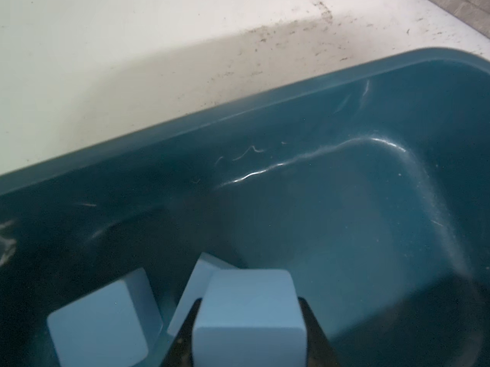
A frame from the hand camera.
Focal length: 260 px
Counting only the direction the gripper points, the dark teal tub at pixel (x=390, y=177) is ahead of the jaw tips by 7.6 cm.
For a straight-on approach to the blue building block at pixel (x=103, y=331), shift the end effector 5.7 cm to the left and 1.1 cm down.
The side of the gripper that the dark teal tub is on is the right.
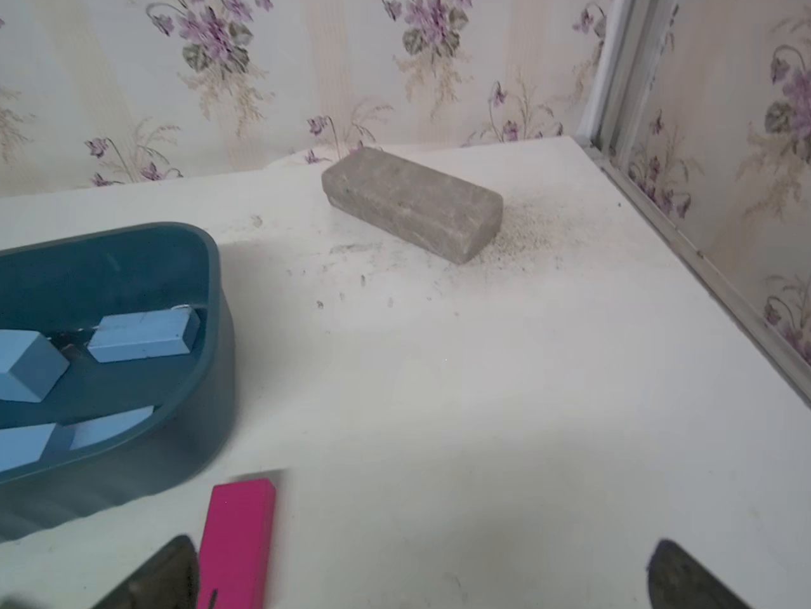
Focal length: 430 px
Counting only the direction the gripper points, the pink block is ahead of the jaw tips by 7.0 cm.
The side of the gripper that the pink block is on is the left.
